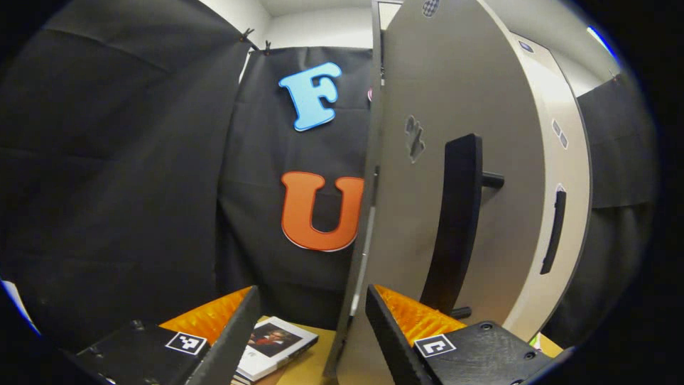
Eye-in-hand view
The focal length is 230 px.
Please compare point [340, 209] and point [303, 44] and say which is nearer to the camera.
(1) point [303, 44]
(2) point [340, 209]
2
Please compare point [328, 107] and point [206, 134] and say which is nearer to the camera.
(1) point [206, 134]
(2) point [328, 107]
1
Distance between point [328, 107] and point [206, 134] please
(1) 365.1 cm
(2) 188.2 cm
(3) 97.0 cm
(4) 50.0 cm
4
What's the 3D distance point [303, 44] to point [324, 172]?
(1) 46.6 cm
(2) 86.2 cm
2
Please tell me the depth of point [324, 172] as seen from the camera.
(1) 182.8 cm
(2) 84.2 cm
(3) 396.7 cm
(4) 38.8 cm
2
